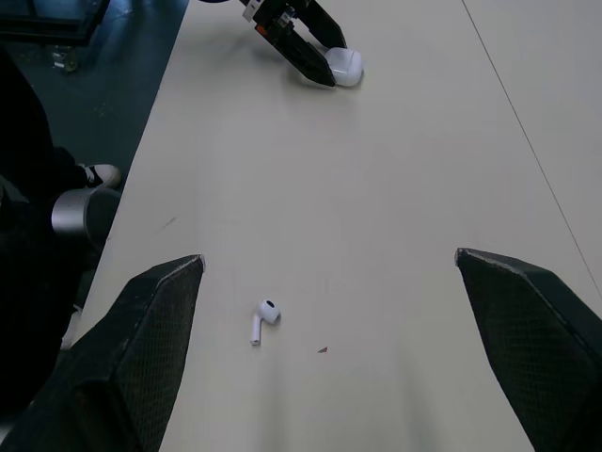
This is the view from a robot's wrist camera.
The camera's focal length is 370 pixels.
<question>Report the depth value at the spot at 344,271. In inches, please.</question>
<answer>Looks like 10.8 inches.</answer>
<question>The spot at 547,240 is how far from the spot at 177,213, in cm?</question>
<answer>About 30.6 centimetres, straight-line.</answer>
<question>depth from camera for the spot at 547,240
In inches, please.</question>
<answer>The camera is 12.1 inches from the spot at 547,240.</answer>
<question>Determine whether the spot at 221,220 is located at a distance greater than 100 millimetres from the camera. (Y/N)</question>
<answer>Y</answer>
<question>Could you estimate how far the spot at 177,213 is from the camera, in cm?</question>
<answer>I'd say 29.1 centimetres.</answer>
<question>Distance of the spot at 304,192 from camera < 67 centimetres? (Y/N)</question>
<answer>Y</answer>
